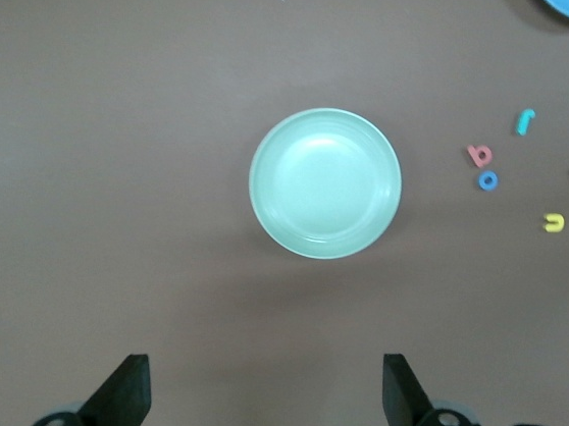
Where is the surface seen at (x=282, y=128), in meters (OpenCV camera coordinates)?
(-0.002, -0.108, 0.508)

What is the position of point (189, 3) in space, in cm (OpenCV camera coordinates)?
(-12.2, -27.0, 50.8)

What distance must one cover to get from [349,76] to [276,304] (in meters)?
0.330

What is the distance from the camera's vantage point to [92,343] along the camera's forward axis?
593 millimetres

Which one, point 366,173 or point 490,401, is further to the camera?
point 490,401

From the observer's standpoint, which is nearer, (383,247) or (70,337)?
(383,247)

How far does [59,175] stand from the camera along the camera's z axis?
0.552 metres

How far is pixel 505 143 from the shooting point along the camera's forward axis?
0.524 m

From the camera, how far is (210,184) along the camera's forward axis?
21.54 inches

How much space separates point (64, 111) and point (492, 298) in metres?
0.651

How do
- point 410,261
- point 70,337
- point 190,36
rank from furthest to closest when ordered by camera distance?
point 70,337 > point 410,261 > point 190,36

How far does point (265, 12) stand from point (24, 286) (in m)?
0.515

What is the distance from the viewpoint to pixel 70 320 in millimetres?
587

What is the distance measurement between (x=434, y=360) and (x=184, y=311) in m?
0.377

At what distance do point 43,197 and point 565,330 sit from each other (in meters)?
0.775

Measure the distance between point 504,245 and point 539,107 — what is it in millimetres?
191

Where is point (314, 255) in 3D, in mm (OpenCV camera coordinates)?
(41, 57, 535)

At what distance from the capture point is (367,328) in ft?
1.884

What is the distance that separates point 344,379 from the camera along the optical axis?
589mm

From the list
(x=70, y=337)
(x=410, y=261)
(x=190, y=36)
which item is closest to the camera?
(x=190, y=36)

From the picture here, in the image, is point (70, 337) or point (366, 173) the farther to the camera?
point (70, 337)

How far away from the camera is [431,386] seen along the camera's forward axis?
0.587m

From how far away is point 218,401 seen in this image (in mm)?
602
